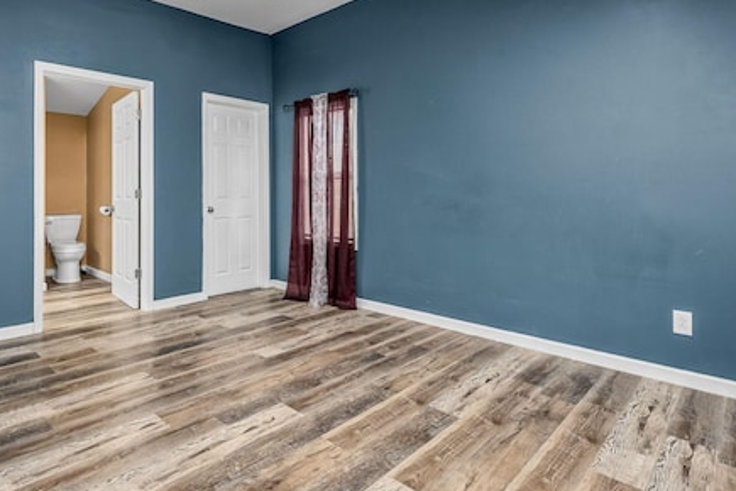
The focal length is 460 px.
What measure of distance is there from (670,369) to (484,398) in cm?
122

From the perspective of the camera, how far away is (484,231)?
3597mm

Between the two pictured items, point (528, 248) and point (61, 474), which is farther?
point (528, 248)

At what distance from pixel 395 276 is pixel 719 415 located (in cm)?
223

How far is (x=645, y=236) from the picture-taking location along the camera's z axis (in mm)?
3014

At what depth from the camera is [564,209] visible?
10.7 ft

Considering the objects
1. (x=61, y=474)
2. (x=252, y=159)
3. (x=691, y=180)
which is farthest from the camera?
(x=252, y=159)

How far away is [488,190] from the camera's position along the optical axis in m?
3.55

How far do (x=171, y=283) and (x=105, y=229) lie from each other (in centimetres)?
185

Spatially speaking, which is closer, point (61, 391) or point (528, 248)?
point (61, 391)

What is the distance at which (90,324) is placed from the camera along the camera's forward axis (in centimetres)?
362

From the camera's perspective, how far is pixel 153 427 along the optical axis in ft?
6.96

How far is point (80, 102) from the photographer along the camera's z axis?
5358mm

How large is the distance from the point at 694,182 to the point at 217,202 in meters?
3.90

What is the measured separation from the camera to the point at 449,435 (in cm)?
222

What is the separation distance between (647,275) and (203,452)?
2.72 m

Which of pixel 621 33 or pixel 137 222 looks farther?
pixel 137 222

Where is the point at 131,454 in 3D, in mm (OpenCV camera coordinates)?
(-1005, 874, 1903)

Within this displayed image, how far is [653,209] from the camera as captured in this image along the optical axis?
297 cm

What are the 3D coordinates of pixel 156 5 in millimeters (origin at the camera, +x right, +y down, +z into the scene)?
(-1947, -2201, 3835)

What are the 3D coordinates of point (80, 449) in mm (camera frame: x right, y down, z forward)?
(-1240, 869, 1911)

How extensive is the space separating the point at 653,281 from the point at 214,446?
2680mm

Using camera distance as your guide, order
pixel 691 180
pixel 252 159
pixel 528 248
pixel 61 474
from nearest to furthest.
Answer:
pixel 61 474 < pixel 691 180 < pixel 528 248 < pixel 252 159
